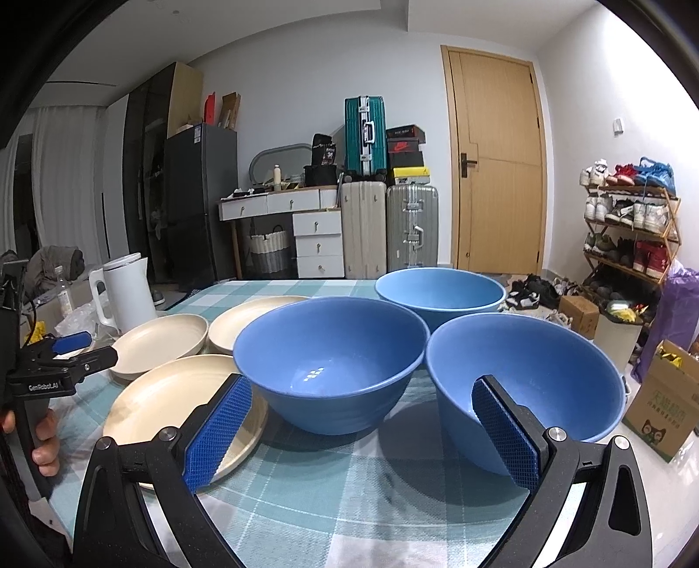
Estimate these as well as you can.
Prompt: In this photo, does pixel (x=556, y=227) lie less than 1m from the point the shot was taken from?
A: No
B: Yes
Response: A

Prompt: Not the pixel distance, the real one: how far is pixel (x=137, y=249) from pixel (x=350, y=350)?
A: 1.96m
B: 3.36m
C: 5.78m
Response: B

Prompt: Ranking pixel (x=407, y=246) and pixel (x=167, y=281) by distance from the camera, which comes out farther?
A: pixel (x=167, y=281)
B: pixel (x=407, y=246)
Response: A

Prompt: distance camera pixel (x=466, y=140)
A: 2.20m
B: 1.27m
Response: A

Prompt: Is pixel (x=350, y=350) out past 0.5m from the camera?
A: No
B: Yes
Response: A

Prompt: I want to know how far pixel (x=137, y=249) is from the camera.
A: 2.29m
B: 1.15m
Response: A

